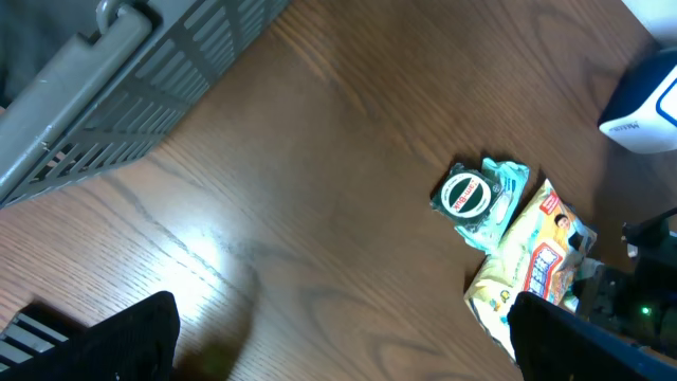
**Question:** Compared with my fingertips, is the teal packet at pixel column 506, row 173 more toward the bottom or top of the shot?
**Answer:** top

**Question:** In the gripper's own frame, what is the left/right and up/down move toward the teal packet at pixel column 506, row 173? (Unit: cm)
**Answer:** right: 20.4 / down: 9.3

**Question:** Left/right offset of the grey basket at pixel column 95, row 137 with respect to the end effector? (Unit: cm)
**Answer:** left: 14.1

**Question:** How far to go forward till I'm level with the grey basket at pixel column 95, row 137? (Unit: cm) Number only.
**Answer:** 11.9

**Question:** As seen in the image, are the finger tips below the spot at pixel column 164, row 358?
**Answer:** no

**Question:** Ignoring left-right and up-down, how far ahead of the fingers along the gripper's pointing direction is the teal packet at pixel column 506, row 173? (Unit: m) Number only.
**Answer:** 0.317

